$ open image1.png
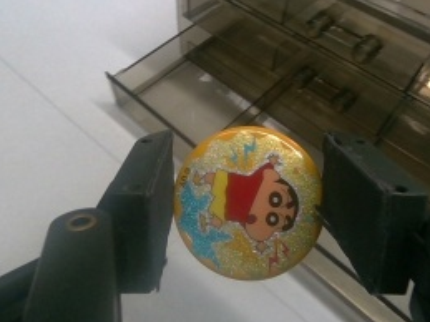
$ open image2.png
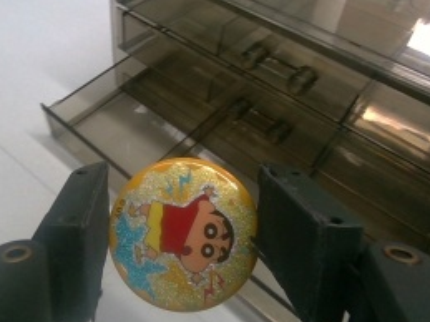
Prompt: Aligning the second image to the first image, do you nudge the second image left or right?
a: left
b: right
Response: b

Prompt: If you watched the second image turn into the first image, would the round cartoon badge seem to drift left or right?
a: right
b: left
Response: a

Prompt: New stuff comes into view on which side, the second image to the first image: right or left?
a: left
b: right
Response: a

